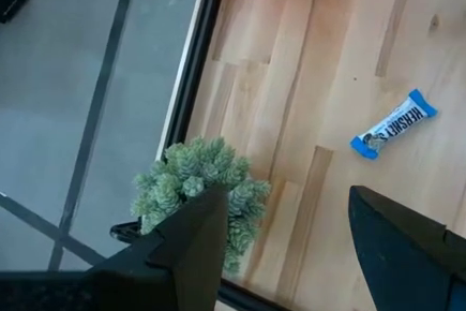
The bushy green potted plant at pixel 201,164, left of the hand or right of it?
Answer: left
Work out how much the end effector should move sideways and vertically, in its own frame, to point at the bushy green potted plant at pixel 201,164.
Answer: Left: 7.0 centimetres, down: 9.4 centimetres.
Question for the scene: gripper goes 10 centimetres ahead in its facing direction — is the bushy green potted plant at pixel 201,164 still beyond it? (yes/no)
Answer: Yes.
